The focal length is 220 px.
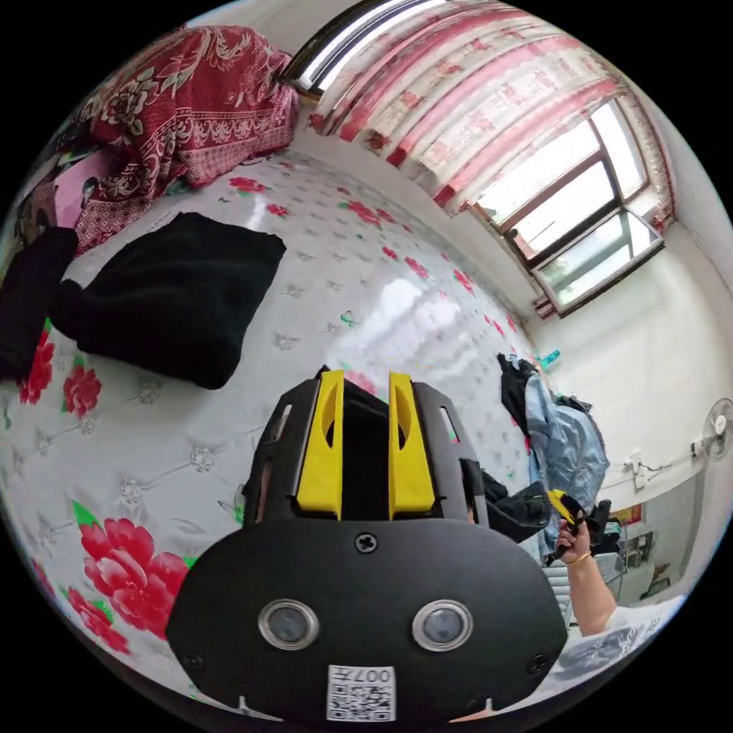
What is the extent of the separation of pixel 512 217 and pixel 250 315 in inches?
77.26

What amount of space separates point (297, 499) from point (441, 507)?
4.6 cm

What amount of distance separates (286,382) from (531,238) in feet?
7.430

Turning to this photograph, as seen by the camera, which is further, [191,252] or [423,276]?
[423,276]

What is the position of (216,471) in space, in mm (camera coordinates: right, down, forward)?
(-179, 122, 205)

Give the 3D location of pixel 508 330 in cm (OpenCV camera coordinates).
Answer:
(100.3, -26.6, 133.8)

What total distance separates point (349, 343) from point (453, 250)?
1367mm

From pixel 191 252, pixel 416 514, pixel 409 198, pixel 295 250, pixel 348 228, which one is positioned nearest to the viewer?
pixel 416 514

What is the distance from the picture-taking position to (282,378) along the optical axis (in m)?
0.314

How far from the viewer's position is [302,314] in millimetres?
395

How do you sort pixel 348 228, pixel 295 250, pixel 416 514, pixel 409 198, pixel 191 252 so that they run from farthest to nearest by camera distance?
pixel 409 198 → pixel 348 228 → pixel 295 250 → pixel 191 252 → pixel 416 514

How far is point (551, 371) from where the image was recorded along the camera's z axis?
5.178ft

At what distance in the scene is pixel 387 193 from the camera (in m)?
1.055

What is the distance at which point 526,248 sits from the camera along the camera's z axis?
4.908 ft

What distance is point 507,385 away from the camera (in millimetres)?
809

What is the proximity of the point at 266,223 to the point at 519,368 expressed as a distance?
1.187 m

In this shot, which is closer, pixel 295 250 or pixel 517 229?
pixel 295 250

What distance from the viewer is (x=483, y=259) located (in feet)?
4.575

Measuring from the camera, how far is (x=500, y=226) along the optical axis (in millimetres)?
1326

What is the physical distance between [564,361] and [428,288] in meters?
1.707

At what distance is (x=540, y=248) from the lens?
1.459m

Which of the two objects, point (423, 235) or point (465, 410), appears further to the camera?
point (423, 235)

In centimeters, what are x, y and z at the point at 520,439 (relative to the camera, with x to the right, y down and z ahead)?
(60.7, 28.2, 69.6)
